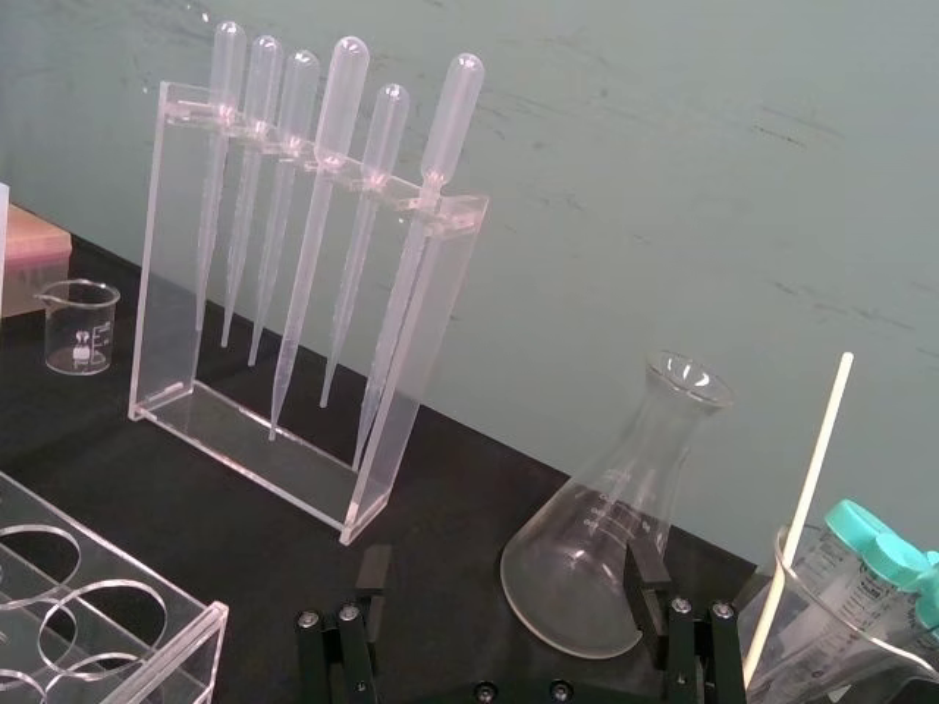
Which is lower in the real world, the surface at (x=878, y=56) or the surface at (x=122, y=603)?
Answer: the surface at (x=122, y=603)
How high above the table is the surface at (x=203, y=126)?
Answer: approx. 17 centimeters
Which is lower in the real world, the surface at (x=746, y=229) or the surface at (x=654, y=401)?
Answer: the surface at (x=654, y=401)
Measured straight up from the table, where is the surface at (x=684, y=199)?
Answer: approx. 19 centimeters
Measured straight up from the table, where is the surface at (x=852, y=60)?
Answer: approx. 35 centimeters
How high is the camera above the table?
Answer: approx. 23 centimeters
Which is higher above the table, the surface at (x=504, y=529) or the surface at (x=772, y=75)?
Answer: the surface at (x=772, y=75)
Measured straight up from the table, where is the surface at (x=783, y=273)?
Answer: approx. 16 centimeters
